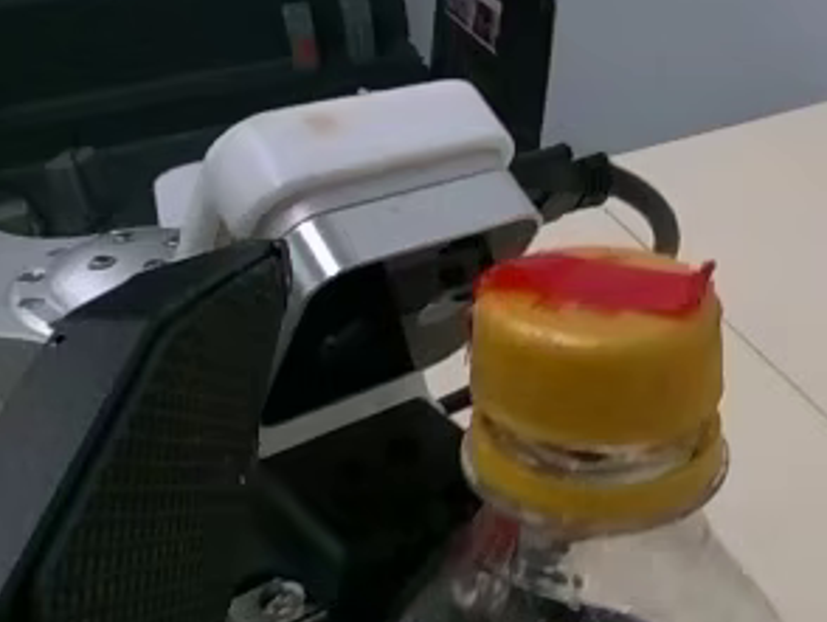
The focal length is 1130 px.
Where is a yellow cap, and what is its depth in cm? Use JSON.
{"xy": [597, 339], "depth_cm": 10.8}
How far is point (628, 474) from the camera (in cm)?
11.4
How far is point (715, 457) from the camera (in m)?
0.12
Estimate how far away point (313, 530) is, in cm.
16.8
